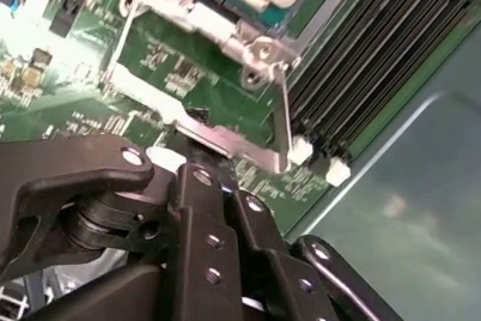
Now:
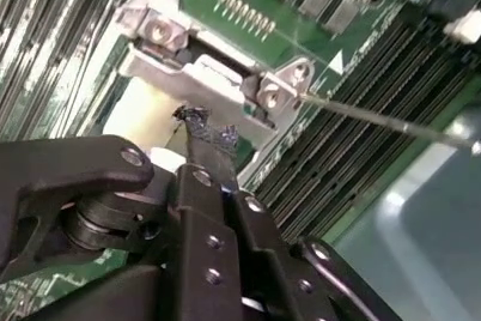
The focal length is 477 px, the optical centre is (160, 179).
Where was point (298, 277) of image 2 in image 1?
on the gripper
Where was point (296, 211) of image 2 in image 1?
[401, 26]
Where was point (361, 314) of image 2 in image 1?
on the gripper
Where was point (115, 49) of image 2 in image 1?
out of view
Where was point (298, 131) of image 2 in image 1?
out of view
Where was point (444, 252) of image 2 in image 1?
out of view
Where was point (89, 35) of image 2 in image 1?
out of view
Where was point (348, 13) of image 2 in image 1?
out of view
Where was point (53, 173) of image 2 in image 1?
on the gripper
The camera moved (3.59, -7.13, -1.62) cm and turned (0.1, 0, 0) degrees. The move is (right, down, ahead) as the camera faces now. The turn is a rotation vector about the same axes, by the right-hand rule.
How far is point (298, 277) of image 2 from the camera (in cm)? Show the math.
In image 1: it moves with the camera, so can't triangulate
Depth ≈ 9.8 cm
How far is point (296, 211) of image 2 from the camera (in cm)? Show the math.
In image 1: (401, 26)
Lens distortion: small
Corrected for the turn = (401, 26) rotated by (-0.1, 0, 0) degrees = (401, 27)
Parallax in y = 27 - 211 = -184 px
Pixels from centre = 27 - 179 = -152 px
Depth = (focal length * move down - pixels from centre * move ahead) / parallax = (477 * (-7.13) - (-152) * (-1.62)) / (-184) = (-3401.01 - 246.24) / (-184) = -3647.25 / (-184) = 19.8 cm
